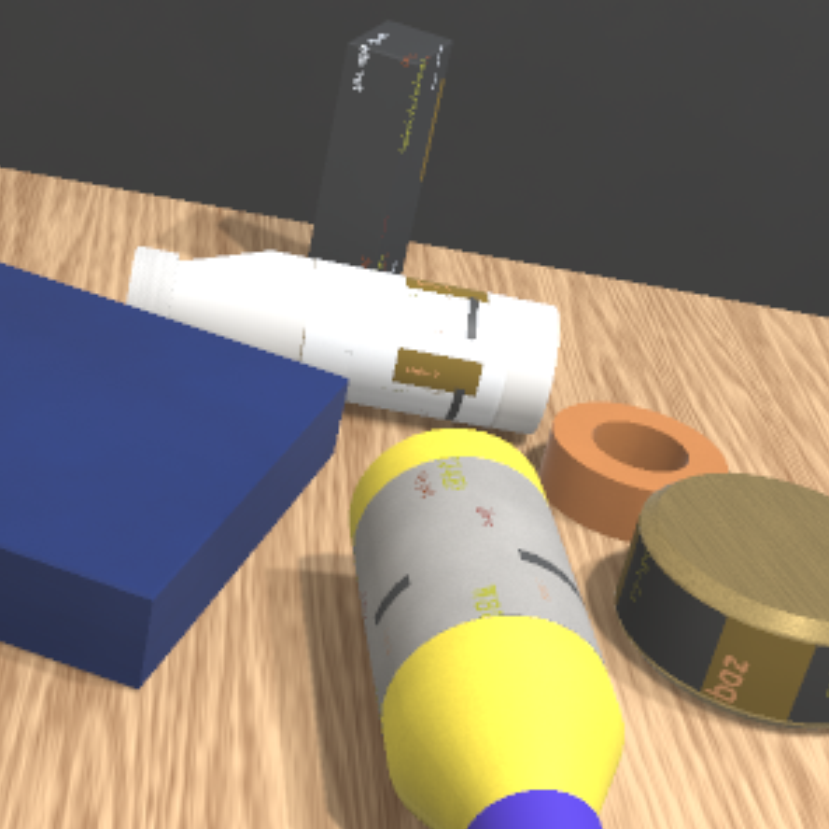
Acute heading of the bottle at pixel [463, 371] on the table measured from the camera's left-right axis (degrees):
2
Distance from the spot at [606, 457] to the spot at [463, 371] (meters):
0.054
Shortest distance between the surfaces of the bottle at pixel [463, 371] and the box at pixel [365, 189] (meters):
0.041
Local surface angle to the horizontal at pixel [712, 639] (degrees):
90
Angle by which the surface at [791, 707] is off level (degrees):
89
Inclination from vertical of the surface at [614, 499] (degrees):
1
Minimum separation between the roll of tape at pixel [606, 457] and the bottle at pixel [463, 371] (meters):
0.005
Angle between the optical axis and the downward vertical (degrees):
64
